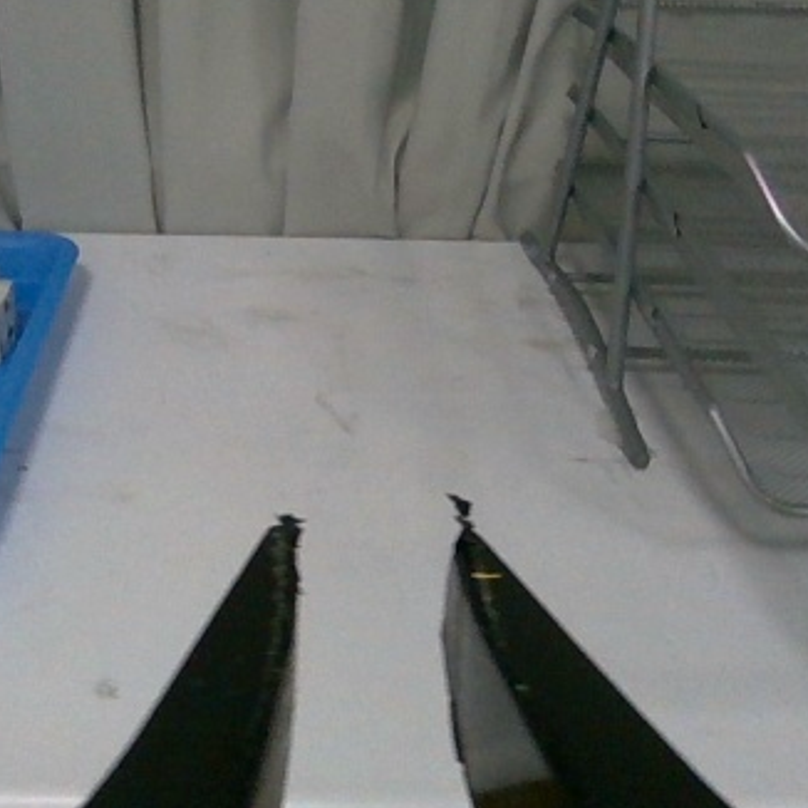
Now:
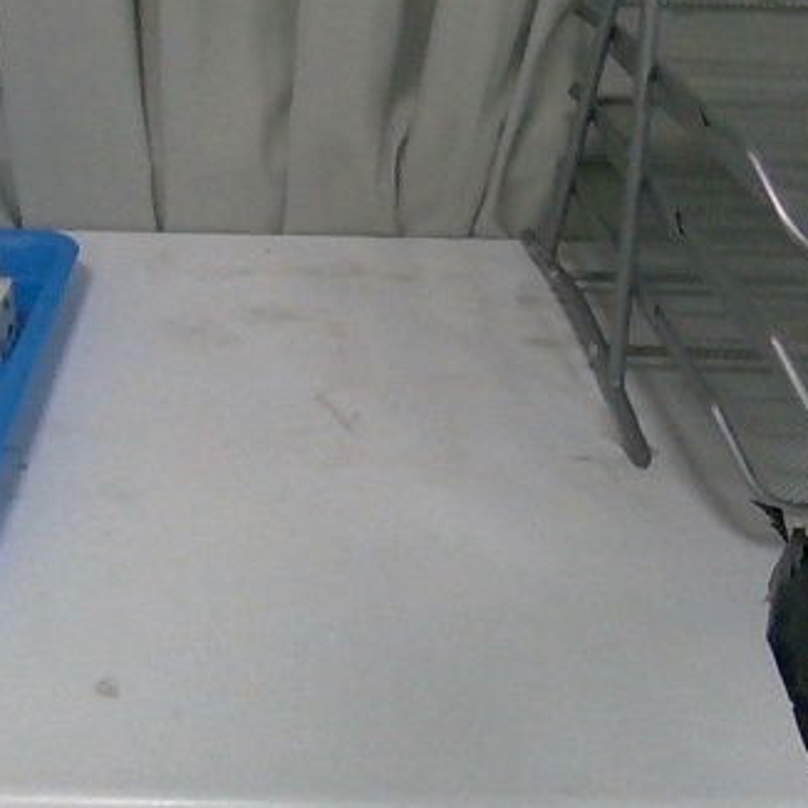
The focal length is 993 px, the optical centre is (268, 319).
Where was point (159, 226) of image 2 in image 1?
[159, 228]
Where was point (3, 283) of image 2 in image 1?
[3, 285]
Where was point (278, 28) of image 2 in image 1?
[278, 31]
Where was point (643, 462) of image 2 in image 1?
[641, 463]
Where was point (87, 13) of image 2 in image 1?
[87, 16]
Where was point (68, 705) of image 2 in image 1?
[67, 706]
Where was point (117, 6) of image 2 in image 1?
[117, 8]
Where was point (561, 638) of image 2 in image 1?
hidden
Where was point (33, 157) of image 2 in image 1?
[33, 159]
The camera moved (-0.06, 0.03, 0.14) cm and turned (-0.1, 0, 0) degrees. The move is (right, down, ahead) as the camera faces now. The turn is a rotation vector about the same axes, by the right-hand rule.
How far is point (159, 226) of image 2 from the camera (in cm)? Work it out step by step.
Same point in image 1: (159, 228)
Lens distortion: small
Without the rotation = (159, 228) rotated by (0.1, 0, 0) degrees = (159, 226)
Disparity in x = 159 − 159 = 0 px, too small to triangulate
Depth ≈ 75.8 cm
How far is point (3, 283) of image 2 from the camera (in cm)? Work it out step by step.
Same point in image 1: (3, 285)
Lens distortion: small
Without the rotation = (3, 285) rotated by (0.1, 0, 0) degrees = (3, 283)
Disparity in x = 3 − 3 = 0 px, too small to triangulate
Depth ≈ 60.5 cm
